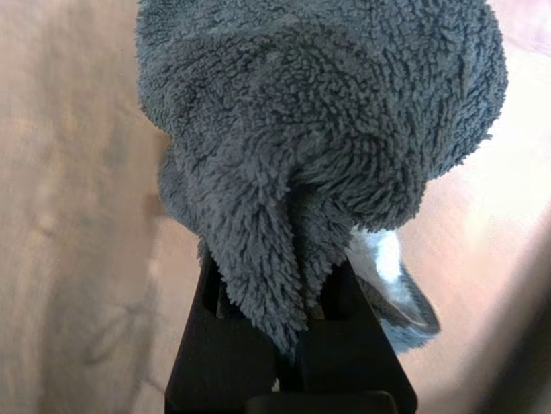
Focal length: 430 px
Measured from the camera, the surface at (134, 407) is 16.9 inches away.
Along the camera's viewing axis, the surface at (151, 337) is 15.7 inches out.
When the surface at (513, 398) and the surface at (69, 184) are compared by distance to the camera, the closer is the surface at (69, 184).
